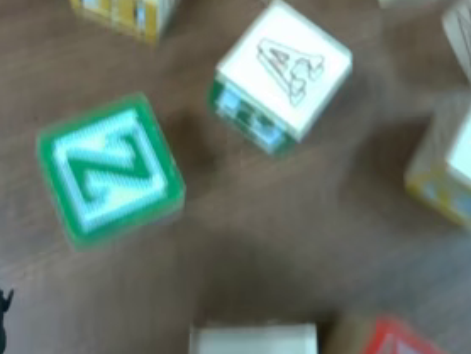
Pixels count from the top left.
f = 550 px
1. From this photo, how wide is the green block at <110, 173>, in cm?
3.0 cm
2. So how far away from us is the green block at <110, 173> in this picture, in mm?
139 mm
